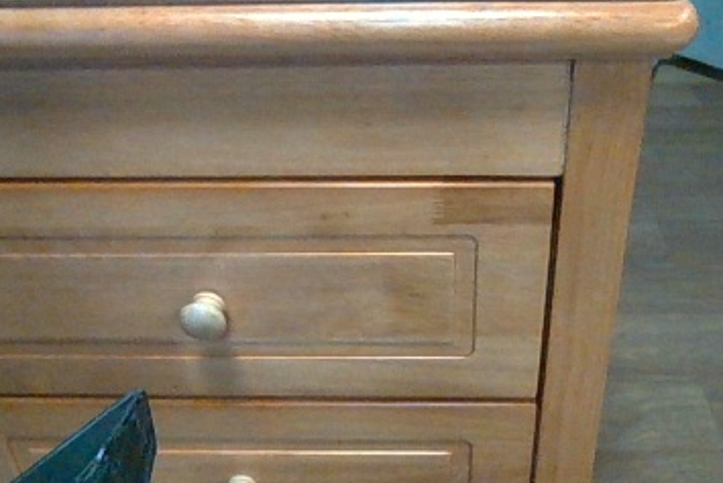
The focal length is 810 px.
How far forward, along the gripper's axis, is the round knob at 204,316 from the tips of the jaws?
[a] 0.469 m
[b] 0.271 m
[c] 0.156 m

b

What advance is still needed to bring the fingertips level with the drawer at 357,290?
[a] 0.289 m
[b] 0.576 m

a

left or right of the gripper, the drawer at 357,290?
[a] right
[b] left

b

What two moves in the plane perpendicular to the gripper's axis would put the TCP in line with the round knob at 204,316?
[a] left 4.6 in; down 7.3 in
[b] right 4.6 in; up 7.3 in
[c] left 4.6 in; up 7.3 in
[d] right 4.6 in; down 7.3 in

a

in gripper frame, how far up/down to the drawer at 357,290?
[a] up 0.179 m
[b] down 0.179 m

b

